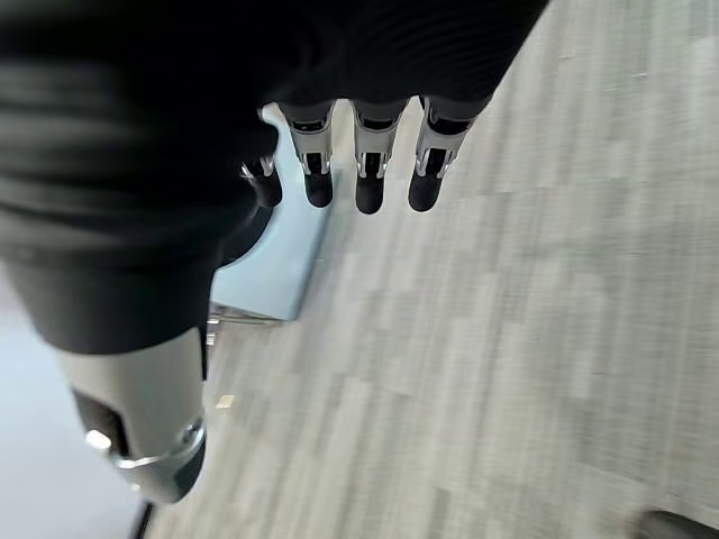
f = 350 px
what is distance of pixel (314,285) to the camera 112.7cm
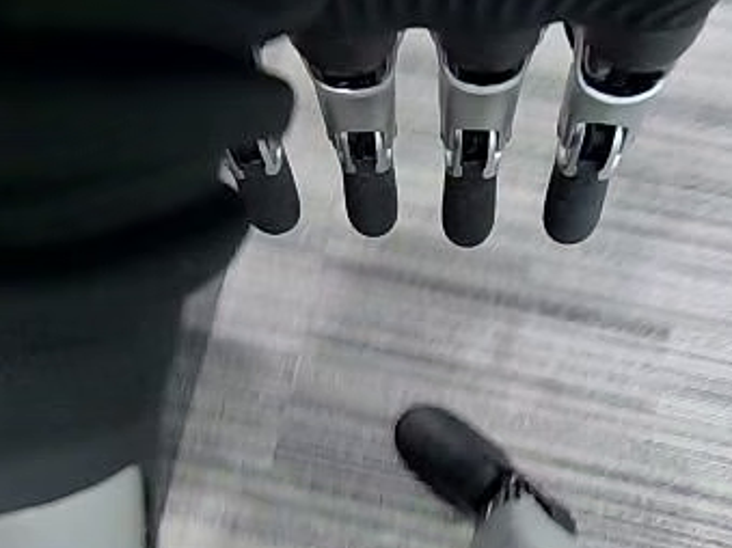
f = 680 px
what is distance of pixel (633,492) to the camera 53.7cm
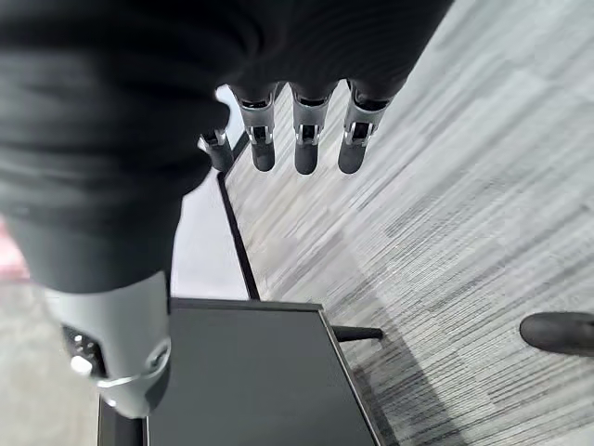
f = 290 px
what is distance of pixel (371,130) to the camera 15.6cm
